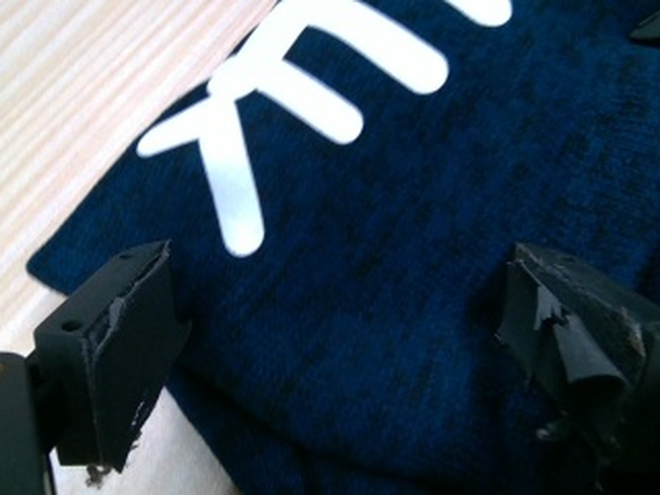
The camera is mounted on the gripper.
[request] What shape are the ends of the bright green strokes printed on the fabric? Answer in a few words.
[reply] Rounded, but the strokes are white
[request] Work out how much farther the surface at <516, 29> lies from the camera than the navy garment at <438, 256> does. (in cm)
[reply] 4.1 cm
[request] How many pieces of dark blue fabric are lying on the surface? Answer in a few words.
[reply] Just one
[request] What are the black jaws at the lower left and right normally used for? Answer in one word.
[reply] Gripping
